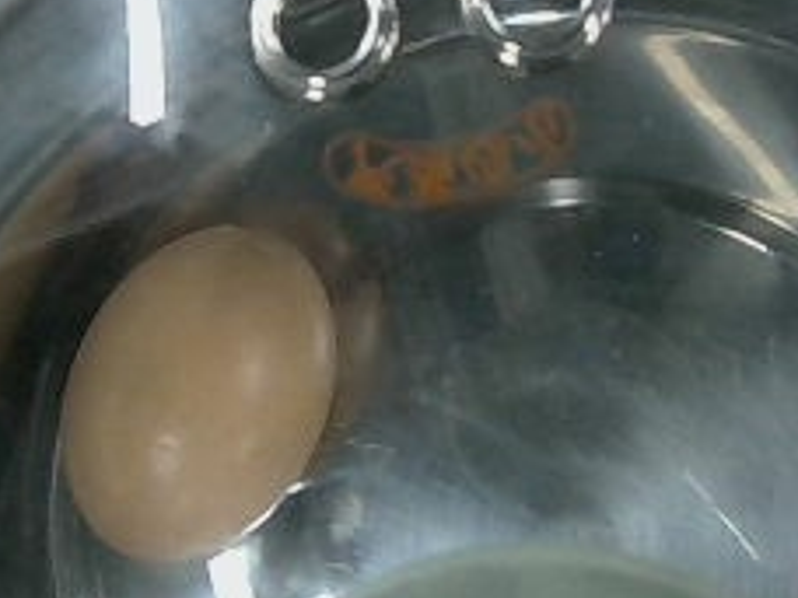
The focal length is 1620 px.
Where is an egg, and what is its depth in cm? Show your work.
Location: (204, 375)
Endpoints: (120, 552), (276, 239)
Size in the image = sqrt((276 - 120)^2 + (552 - 239)^2) = 350 px
True size: about 5.6 cm
Distance from the camera = focal length * true size / size in the image = 1620 * 5.6 / 350 = 25.9 cm
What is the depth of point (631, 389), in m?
0.26
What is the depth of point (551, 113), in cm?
23.6
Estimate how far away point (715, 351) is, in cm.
25.9
